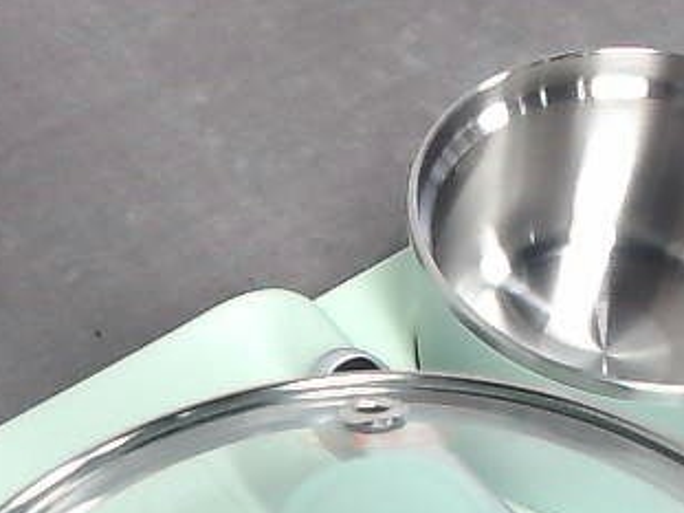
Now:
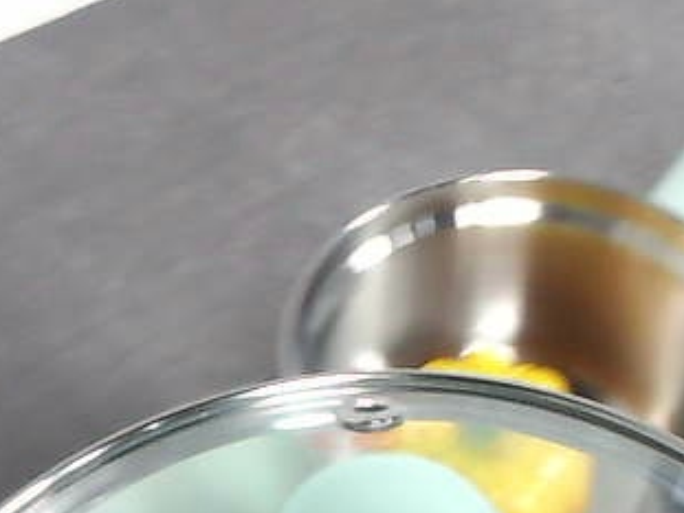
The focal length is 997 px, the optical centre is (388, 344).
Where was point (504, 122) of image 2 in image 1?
[618, 20]
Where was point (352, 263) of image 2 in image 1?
[483, 124]
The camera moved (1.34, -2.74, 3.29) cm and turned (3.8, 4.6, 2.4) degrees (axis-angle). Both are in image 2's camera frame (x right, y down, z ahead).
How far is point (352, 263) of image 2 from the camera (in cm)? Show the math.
Match in image 1: (483, 124)
Lens distortion: small
Without the rotation = (483, 124) rotated by (-3.8, -4.6, -2.4) degrees = (394, 191)
Shift in y = 191 − 263 = -72 px
Pixels from centre = 191 − 344 = -153 px
Depth = (focal length × move down − pixels from centre × move ahead) / shift = (997 × (-2.74) − (-153) × 3.29) / (-72) = (-2731.78 − (-503.37)) / (-72) = -2228.41 / (-72) = 31.0 cm
